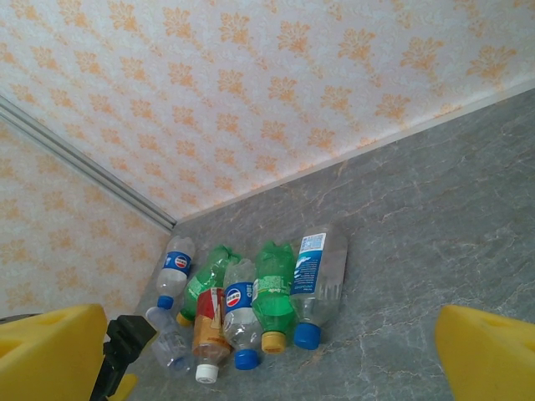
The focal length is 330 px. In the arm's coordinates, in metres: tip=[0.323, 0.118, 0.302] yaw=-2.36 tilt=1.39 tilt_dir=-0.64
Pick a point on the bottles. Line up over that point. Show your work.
Bottles: pixel (272, 302)
Where the gripper would land: below the image
Error right in the image ≈ -0.184 m
Error up in the image ≈ 0.197 m
Image right, in the arm's axes = (cos(yaw), sin(yaw)) = (cos(-2.36), sin(-2.36)) = (-0.710, -0.704)
Image up, in the arm's axes = (-sin(yaw), cos(yaw)) = (0.704, -0.710)
Move = error right × image right + error up × image up = -0.184 × (-0.710, -0.704) + 0.197 × (0.704, -0.710) = (0.269, -0.010) m
Goal = tip + move = (0.323, 0.118) + (0.269, -0.010) = (0.592, 0.108) m
Length of the move = √(0.269² + (-0.010)²) = 0.269 m
Lined up to begin with (within 0.02 m)? 0.269 ≥ 0.02, so no
